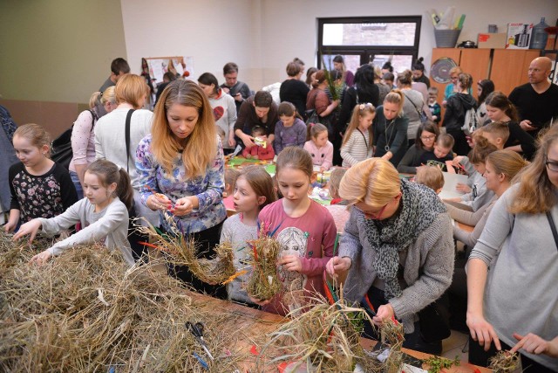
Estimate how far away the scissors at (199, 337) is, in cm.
125.8
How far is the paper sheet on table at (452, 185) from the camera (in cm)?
361.1
